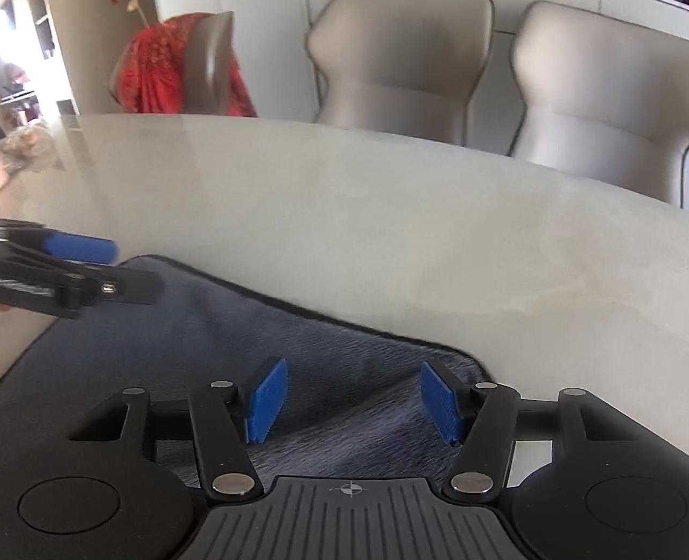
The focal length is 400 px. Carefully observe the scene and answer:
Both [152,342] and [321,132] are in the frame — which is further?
[321,132]

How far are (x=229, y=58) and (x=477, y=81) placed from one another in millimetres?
578

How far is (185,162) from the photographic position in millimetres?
411

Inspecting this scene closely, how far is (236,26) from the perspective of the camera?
1208mm

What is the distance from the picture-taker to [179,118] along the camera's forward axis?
0.539 m

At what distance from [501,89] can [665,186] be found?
438 mm

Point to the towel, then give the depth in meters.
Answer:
[223,328], 0.219 meters

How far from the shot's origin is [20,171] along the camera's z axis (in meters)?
0.529

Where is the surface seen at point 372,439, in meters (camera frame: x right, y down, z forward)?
(0.012, 0.068, 0.163)

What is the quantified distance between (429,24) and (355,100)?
277mm

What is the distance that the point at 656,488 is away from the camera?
4.6cm

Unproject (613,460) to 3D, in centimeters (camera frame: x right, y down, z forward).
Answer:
(4.9, 3.3, 5.6)

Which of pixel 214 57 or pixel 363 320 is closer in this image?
pixel 363 320

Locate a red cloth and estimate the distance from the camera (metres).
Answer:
[175,64], 0.907 metres

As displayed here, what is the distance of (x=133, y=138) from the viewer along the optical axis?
51.0 cm

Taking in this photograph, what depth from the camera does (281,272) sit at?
0.258m

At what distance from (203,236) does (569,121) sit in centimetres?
79.3

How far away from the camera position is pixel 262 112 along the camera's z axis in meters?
1.414

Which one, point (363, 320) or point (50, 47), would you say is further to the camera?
point (50, 47)
